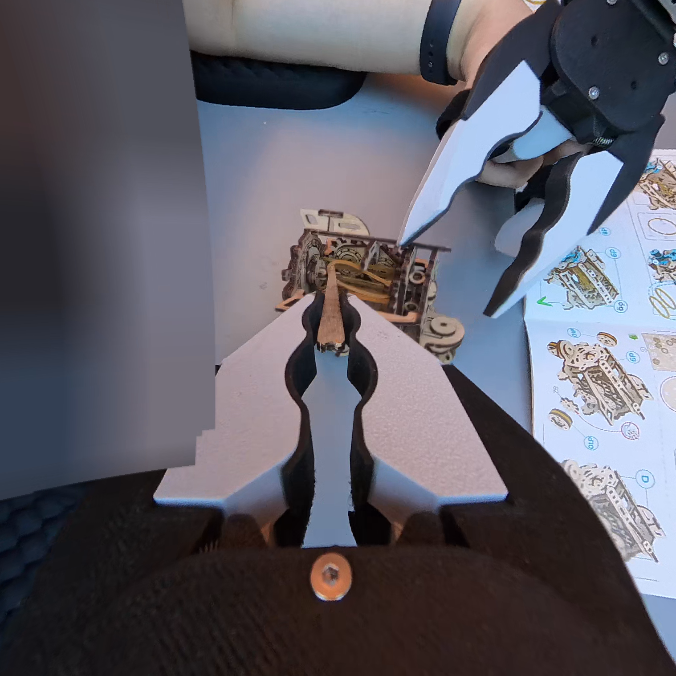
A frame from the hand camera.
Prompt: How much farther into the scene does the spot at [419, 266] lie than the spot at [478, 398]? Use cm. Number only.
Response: 10.2

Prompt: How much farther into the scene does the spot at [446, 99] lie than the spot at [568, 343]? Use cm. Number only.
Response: 8.2

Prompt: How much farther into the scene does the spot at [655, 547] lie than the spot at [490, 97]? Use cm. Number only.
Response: 3.1

